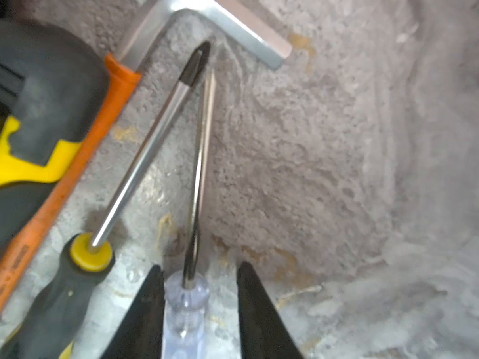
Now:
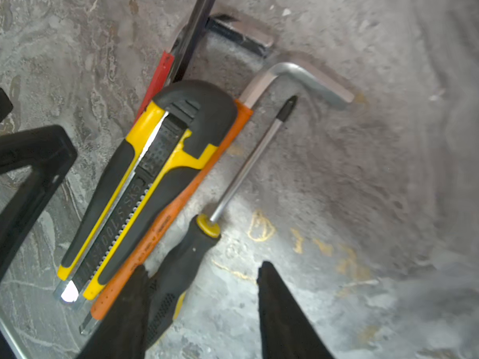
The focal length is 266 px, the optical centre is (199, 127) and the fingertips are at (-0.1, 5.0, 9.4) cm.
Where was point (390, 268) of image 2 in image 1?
[336, 270]
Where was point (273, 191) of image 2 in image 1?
[184, 189]
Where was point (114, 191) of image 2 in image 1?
out of view
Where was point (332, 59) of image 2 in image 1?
out of view
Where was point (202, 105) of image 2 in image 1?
[30, 69]
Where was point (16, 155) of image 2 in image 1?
out of view
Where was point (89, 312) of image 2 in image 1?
out of view
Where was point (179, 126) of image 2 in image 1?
out of view
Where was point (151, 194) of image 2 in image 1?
out of view
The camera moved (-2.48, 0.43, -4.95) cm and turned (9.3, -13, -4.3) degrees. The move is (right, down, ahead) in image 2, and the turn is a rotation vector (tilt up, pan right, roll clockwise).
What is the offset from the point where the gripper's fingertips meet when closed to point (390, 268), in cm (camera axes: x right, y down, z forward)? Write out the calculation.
In image 1: (336, 270)
Lens distortion: small
Corrected for the turn = (336, 270) rotated by (-9.3, 13, 4.3) degrees = (433, 381)
Shift in y = 381 - 268 = 113 px
Pixels from centre = 381 - 127 = 254 px
Depth = (focal length * move down - pixels from centre * move ahead) / shift = (266 * 0.43 - 254 * (-4.95)) / 113 = (114.38 - (-1257.3)) / 113 = 1371.68 / 113 = 12.1 cm
Right of the camera ~ 8.8 cm
Down from the camera ~ 6.0 cm
Offset = (right, down, depth) - fingertips = (8.8, 6.0, 12.1) - (-0.1, 5.0, 9.4) = (8.9, 1.0, 2.7) cm
Would closing now pinch that exact spot? no
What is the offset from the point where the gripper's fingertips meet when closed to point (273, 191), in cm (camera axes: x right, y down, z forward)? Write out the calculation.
In image 1: (184, 189)
Lens distortion: small
Corrected for the turn = (184, 189) rotated by (-9.3, 13, 4.3) degrees = (239, 239)
Shift in y = 239 - 191 = 48 px
Pixels from centre = 239 - 127 = 112 px
Depth = (focal length * move down - pixels from centre * move ahead) / shift = (266 * 0.43 - 112 * (-4.95)) / 48 = (114.38 - (-554.4)) / 48 = 668.78 / 48 = 13.9 cm
Right of the camera = (x - centre x) * depth / focal length = (273 - 199) * 13.9 / 266 = 3.9 cm
Down from the camera = (y - centre y) * depth / focal length = (191 - 127) * 13.9 / 266 = 3.3 cm
Offset = (right, down, depth) - fingertips = (3.9, 3.3, 13.9) - (-0.1, 5.0, 9.4) = (4.0, -1.7, 4.5) cm
Would closing now pinch that exact spot? no
